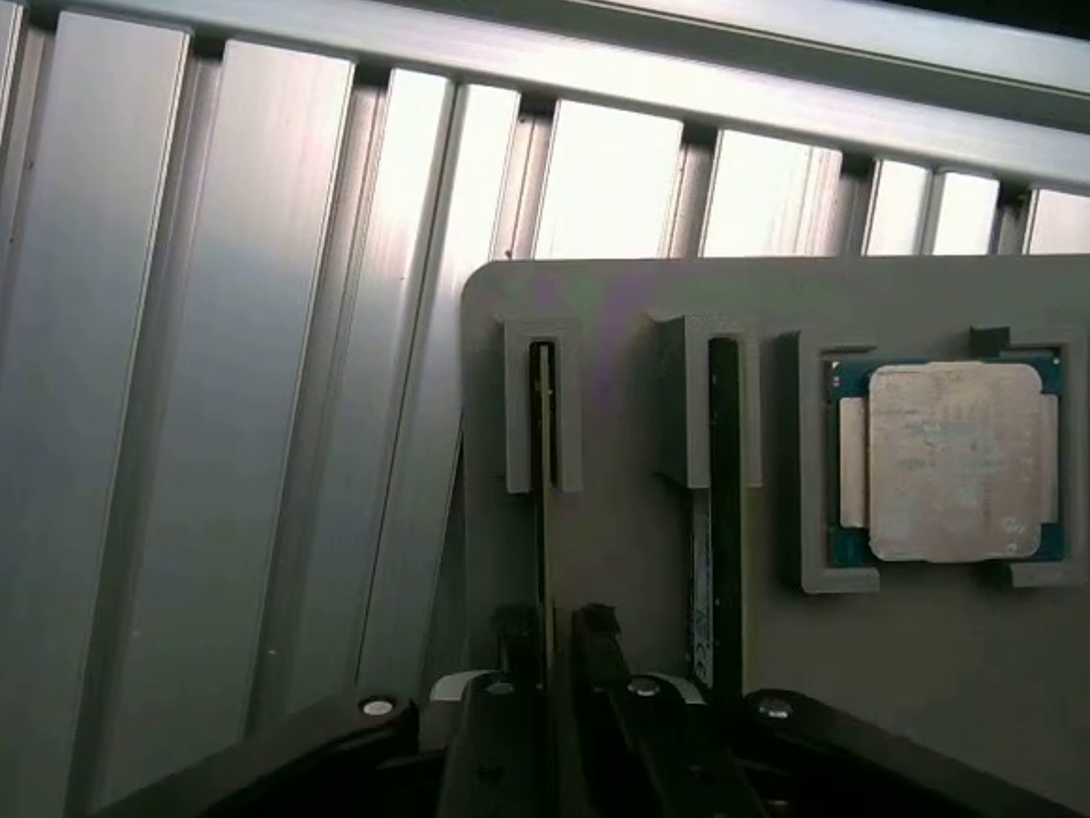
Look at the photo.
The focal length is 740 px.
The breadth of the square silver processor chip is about 4.1cm.
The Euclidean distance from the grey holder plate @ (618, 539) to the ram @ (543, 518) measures 2.7cm.
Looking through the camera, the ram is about 15.3cm away.
